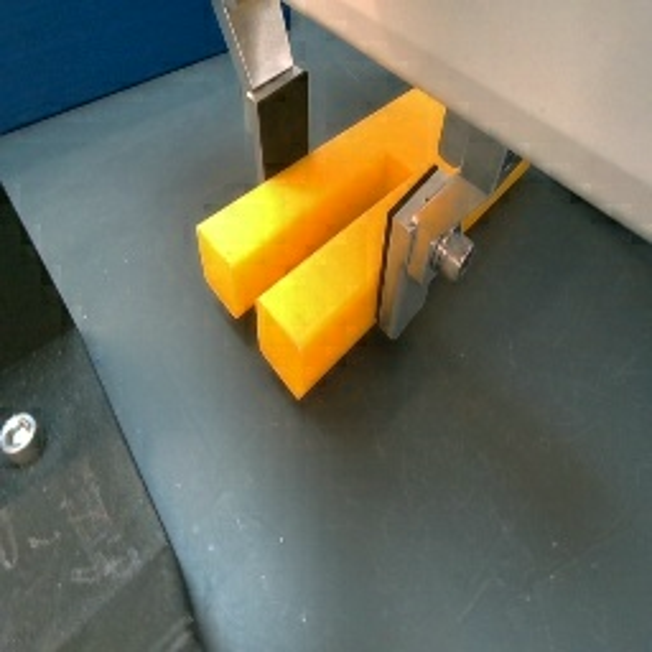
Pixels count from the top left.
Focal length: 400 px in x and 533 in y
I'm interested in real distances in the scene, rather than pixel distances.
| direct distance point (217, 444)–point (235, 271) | 4.2cm. |
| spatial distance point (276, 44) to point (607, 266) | 15.1cm. |
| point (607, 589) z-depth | 10.7cm. |
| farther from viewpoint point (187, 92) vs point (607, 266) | Point (187, 92). |
